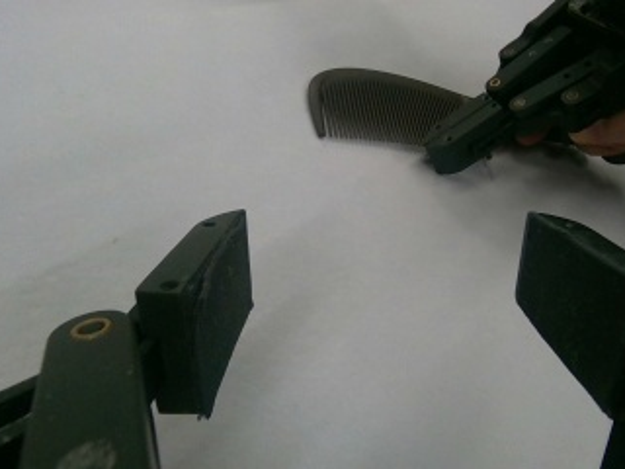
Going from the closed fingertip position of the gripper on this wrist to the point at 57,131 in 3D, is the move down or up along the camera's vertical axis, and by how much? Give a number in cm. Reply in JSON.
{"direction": "up", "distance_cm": 4.0}

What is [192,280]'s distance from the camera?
0.237 feet

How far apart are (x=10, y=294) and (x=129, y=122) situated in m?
0.08

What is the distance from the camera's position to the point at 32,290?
13.1 cm

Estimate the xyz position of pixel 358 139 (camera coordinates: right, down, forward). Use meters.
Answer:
(0.024, -0.049, 0.218)

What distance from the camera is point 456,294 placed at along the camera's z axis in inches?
7.37

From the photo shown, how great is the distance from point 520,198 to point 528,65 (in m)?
0.07

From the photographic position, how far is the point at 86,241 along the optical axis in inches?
5.67

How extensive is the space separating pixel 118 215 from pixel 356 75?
0.15m

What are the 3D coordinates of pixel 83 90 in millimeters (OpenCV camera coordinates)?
(-91, -57, 175)

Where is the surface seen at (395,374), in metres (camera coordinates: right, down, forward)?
(0.031, 0.052, 0.157)

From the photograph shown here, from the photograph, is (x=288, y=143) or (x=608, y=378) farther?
(x=288, y=143)

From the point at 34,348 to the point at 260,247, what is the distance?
0.251ft

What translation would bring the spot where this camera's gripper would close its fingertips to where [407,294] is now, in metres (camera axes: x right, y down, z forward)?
(0.023, 0.023, 0.067)

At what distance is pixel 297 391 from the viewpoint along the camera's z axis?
142 millimetres

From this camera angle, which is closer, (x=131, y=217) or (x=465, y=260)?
(x=131, y=217)

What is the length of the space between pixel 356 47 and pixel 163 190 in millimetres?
164

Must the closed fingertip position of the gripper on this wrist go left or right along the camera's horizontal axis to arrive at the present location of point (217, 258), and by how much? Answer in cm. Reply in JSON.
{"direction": "left", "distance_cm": 3.5}

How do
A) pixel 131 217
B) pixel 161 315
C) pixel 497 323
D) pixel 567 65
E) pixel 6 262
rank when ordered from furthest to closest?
pixel 567 65 > pixel 497 323 > pixel 131 217 > pixel 6 262 > pixel 161 315

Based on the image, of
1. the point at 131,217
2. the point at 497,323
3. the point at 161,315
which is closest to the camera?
the point at 161,315

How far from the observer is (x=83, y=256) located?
0.14m

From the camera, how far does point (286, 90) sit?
0.22 m

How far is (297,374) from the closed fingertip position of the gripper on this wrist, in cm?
6.1

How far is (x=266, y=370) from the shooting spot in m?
0.14

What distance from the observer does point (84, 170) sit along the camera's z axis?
0.515ft

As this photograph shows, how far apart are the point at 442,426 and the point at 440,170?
127 mm
